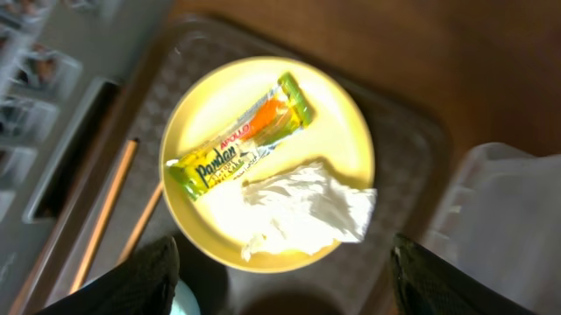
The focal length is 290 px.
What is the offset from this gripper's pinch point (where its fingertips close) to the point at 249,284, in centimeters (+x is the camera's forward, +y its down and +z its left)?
(17.4, 8.7, 2.7)

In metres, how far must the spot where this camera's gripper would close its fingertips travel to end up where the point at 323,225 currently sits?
0.159

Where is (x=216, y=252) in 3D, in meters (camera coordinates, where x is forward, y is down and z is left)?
(0.255, 0.087, 0.056)

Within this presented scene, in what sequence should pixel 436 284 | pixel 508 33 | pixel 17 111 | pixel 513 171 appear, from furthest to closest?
1. pixel 508 33
2. pixel 513 171
3. pixel 17 111
4. pixel 436 284

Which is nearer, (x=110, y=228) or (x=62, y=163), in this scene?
(x=62, y=163)

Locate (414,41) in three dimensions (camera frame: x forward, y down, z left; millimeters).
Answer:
(262, -107, -127)

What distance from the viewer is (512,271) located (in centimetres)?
22.1

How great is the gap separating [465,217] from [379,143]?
0.096 metres

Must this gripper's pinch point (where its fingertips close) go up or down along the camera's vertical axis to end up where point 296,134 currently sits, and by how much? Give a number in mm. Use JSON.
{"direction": "up", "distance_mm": 55}

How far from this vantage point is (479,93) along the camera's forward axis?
256 millimetres

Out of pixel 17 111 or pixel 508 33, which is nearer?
pixel 17 111

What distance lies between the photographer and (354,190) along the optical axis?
9.70 inches

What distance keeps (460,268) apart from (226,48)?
0.944ft

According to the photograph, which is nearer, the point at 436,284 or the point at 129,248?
the point at 436,284

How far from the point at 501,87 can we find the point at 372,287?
0.710 ft

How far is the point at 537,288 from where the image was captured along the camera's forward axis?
0.661 ft

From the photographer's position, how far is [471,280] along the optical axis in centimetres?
6.6

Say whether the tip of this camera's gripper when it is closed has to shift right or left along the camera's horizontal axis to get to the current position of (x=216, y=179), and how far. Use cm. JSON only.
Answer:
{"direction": "left", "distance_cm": 5.6}

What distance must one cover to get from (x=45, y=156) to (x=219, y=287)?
192 millimetres

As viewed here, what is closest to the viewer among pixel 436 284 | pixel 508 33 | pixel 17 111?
pixel 436 284

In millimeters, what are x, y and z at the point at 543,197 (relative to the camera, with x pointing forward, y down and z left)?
(226, 33, -214)

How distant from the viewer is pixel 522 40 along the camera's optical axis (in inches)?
10.01

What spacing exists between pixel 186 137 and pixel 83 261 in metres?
0.164

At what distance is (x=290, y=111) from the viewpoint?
254 mm

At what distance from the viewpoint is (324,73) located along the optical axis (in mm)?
266

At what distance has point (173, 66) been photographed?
0.277 m

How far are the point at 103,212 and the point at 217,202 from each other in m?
0.116
